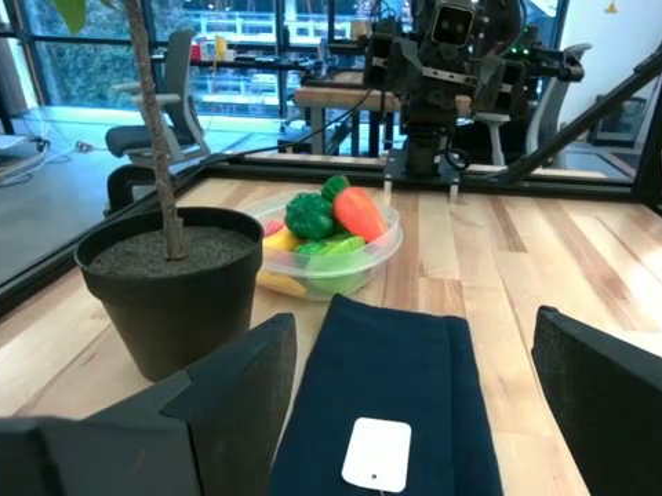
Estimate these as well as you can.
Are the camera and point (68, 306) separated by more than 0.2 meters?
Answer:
Yes
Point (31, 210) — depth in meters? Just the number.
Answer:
3.193
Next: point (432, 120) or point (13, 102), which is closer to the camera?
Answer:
point (432, 120)
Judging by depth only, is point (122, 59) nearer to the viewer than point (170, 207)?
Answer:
No
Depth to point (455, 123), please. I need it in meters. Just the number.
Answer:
0.686
